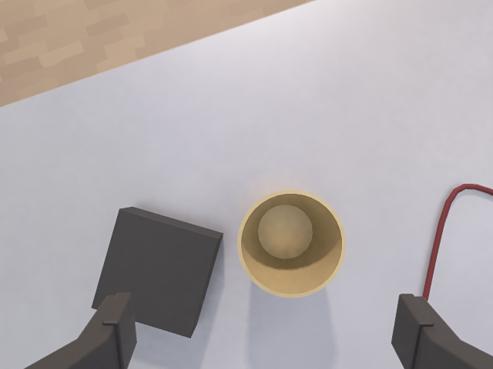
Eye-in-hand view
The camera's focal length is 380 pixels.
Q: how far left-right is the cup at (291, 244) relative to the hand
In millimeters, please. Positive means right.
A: 38
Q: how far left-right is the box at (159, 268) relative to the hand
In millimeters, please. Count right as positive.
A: -83
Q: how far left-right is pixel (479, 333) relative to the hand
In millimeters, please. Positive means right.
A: 218
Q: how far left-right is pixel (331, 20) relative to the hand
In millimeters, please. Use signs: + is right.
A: 78
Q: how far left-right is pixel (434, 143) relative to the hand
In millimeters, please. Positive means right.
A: 177
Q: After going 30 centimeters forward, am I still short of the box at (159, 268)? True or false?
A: False
